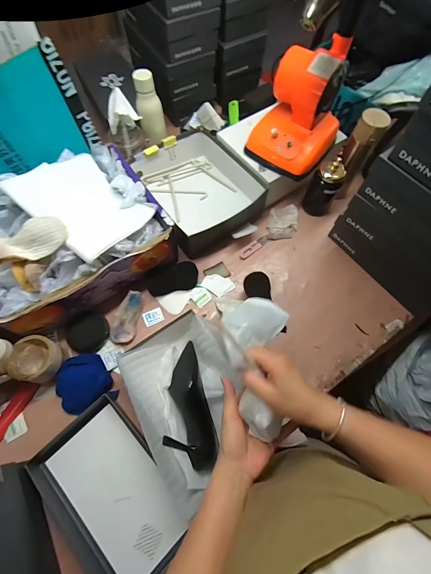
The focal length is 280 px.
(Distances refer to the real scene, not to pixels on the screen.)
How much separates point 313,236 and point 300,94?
339 mm

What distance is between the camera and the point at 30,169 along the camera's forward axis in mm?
620

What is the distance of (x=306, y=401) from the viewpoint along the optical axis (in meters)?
0.36

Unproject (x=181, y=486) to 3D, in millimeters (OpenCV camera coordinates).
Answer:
(-54, 323, 462)

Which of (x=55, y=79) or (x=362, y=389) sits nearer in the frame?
(x=55, y=79)

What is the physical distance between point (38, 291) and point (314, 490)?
1.849 ft

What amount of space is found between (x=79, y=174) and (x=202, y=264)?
0.35 m

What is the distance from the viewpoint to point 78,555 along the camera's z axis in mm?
502

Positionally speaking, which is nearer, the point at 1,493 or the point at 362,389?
the point at 1,493

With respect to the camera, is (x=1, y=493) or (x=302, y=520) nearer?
(x=302, y=520)

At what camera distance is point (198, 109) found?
89.2cm

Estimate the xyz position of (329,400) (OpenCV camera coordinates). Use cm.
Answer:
(14.7, 14.6, 36.7)

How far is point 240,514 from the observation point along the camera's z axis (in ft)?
1.08

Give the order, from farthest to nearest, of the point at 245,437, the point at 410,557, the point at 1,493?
1. the point at 1,493
2. the point at 245,437
3. the point at 410,557

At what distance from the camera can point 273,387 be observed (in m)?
0.37

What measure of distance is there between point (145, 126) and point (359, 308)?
2.424 ft

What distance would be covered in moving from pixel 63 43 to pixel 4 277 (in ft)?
7.87

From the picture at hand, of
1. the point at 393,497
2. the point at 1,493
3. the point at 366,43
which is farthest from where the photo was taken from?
the point at 366,43

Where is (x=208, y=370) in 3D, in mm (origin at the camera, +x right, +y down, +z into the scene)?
(-15, 172, 586)

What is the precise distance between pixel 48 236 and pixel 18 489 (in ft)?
1.46

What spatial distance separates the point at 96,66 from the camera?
3.128 feet

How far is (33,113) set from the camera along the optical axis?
0.55 meters

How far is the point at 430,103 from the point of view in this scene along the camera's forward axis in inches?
15.95
